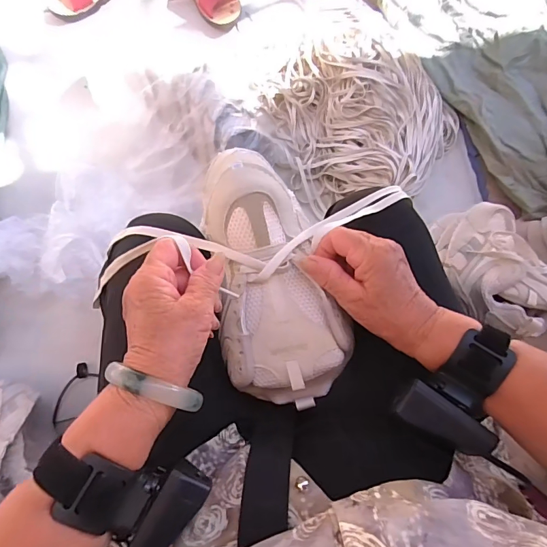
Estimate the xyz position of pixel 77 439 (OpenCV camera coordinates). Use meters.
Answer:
(-0.114, 0.096, 0.238)

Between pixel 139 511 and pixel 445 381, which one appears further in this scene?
pixel 445 381

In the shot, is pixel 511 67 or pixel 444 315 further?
pixel 511 67

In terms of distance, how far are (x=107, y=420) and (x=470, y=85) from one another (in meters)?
0.981

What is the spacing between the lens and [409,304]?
12.35 inches

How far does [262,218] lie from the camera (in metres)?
0.353

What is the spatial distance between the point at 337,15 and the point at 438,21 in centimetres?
27.1

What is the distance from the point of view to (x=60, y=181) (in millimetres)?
716

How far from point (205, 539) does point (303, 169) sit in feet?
2.251

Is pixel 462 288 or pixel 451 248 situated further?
pixel 451 248

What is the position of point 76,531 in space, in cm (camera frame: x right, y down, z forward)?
(-10.7, 14.0, 22.4)

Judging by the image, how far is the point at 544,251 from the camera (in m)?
0.846

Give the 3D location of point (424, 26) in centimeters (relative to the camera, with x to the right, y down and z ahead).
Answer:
(35.0, -57.0, 95.1)

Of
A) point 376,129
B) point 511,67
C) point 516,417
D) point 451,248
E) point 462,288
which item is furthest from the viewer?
point 511,67

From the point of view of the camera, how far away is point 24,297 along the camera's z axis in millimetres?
728

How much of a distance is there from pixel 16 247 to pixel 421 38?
945 millimetres

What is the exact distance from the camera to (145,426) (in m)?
0.250

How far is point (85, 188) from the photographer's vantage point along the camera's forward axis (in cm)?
70.6

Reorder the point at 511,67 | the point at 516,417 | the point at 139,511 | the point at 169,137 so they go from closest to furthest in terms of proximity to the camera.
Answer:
the point at 139,511 < the point at 516,417 < the point at 169,137 < the point at 511,67

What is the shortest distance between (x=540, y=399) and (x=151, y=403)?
0.824 feet

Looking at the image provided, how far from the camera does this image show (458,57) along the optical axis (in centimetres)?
93.3

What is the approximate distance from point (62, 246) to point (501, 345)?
572mm

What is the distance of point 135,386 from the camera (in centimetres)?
25.1
